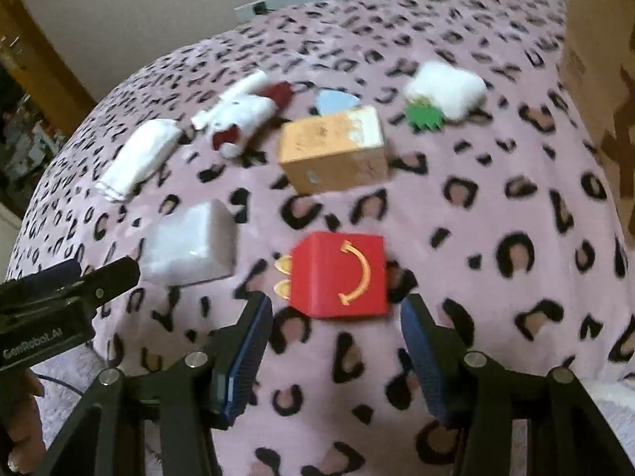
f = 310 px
1. Which way should the camera turn, left or right, for the white plush charm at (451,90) to leave the frame before whatever is at the centre of the current view does?
Left
2. Which half of the photo could you skip when looking for the white plush charm, left or right?
Left
